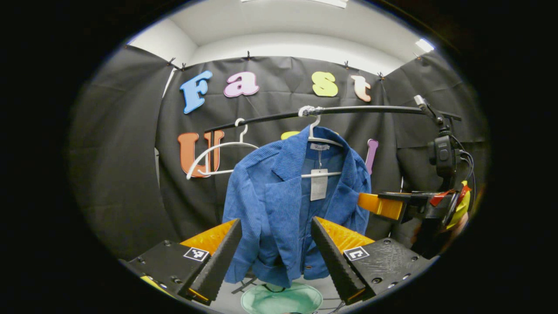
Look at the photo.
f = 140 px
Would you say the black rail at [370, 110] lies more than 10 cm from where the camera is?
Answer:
Yep.
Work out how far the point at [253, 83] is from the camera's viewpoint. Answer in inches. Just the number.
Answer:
27
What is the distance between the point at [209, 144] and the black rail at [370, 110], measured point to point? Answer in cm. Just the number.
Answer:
71
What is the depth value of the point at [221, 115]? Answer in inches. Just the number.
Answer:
27
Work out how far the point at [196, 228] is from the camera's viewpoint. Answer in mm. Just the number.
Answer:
697
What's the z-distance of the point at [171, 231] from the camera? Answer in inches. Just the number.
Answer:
24
